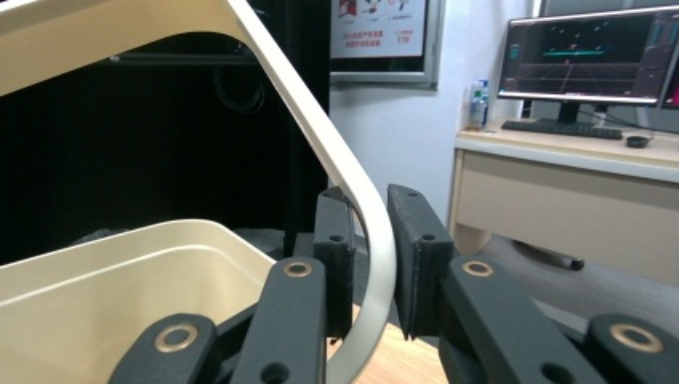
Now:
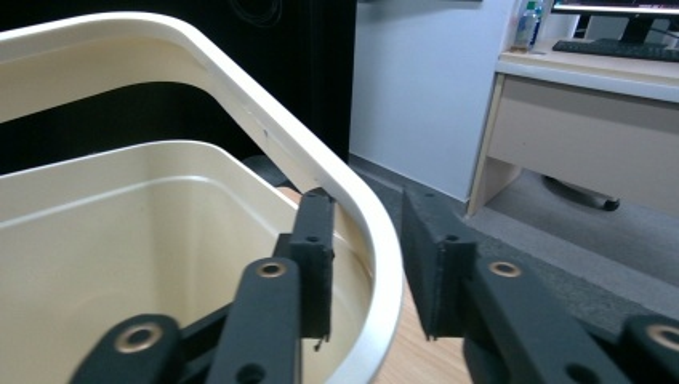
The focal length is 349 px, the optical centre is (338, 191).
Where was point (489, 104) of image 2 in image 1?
[453, 176]
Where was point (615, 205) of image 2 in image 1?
[581, 265]
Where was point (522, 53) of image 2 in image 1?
[476, 132]
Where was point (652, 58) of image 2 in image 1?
[583, 135]
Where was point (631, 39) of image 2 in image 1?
[566, 119]
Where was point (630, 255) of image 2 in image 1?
[600, 313]
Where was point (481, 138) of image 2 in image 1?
[449, 206]
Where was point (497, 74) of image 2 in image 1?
[456, 150]
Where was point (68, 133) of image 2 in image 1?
[54, 213]
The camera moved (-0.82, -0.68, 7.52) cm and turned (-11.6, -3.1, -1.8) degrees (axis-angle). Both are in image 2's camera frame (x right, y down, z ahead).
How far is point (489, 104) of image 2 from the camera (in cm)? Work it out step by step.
Match in image 1: (453, 176)
Lens distortion: small
Without the rotation = (453, 176) rotated by (11.6, 3.1, 1.8) degrees = (480, 107)
Parallax in x = 480 - 489 = -9 px, too small to triangulate
Estimated depth ~ 138.2 cm
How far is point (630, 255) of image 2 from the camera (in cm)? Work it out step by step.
Match in image 1: (600, 313)
Lens distortion: small
Without the rotation = (600, 313) rotated by (11.6, 3.1, 1.8) degrees = (613, 250)
Parallax in x = 613 - 630 = -17 px
Pixels from centre = 613 - 338 = 275 px
Depth = (focal length * move right - pixels from centre * move ahead) / parallax = (349 * (-0.82) - 275 * 7.52) / (-17) = (-286.18 - 2068) / (-17) = -2354.18 / (-17) = 138.5 cm
